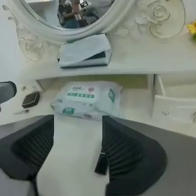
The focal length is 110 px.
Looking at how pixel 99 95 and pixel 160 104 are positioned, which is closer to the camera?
pixel 160 104

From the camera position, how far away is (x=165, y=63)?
22.8 centimetres

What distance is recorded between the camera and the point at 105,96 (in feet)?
0.896

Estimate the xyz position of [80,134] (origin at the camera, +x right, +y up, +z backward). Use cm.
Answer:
(-3.9, -8.9, -26.3)

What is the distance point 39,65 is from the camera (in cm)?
42.0

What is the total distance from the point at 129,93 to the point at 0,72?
3.206ft

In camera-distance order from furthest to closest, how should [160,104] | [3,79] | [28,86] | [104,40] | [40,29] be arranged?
1. [3,79]
2. [28,86]
3. [40,29]
4. [104,40]
5. [160,104]

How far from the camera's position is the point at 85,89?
30.3cm

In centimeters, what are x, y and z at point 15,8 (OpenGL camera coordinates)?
(-31.5, 32.8, -24.0)

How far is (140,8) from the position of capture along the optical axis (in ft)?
0.726

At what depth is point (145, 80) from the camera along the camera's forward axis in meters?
0.336

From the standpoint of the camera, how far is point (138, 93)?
0.310m

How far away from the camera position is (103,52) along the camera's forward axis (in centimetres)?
25.5

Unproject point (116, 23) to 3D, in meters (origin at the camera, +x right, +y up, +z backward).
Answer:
(0.062, 0.204, -0.257)

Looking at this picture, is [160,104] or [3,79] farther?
[3,79]

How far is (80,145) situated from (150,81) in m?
0.232

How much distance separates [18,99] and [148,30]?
0.559 meters

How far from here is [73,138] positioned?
25.8cm

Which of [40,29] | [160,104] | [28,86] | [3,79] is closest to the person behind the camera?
[160,104]

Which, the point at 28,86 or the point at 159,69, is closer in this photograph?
the point at 159,69

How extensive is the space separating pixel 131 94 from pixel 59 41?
0.298 m

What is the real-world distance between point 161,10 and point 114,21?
5.28 inches

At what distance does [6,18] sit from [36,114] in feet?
1.483
